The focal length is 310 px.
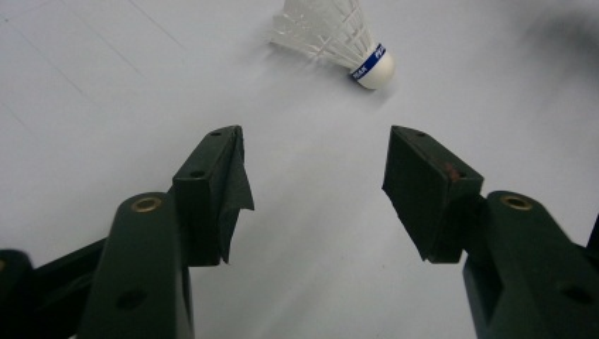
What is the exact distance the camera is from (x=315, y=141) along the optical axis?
18.4 centimetres

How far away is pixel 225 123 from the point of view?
0.17 m

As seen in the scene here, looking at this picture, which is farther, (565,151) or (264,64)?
(565,151)

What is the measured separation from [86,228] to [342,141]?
14.0cm

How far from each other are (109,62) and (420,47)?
212mm

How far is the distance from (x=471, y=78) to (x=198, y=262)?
23.8 centimetres

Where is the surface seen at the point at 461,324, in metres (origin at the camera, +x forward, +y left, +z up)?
(0.161, -0.086, -0.082)

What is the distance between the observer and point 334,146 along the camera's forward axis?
0.18 metres

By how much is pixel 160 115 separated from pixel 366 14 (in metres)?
0.17

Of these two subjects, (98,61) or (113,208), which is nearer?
(113,208)

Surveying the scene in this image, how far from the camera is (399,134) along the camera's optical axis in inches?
4.04

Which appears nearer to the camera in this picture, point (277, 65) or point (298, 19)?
point (298, 19)

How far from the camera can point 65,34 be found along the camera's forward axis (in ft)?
0.57

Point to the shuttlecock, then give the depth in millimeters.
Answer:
(338, 36), 174 millimeters

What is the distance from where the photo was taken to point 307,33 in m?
0.17

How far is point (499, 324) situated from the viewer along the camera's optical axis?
60 mm

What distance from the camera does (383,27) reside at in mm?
233

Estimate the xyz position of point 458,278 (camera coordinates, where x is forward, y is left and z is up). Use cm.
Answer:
(17.0, -8.9, -6.1)
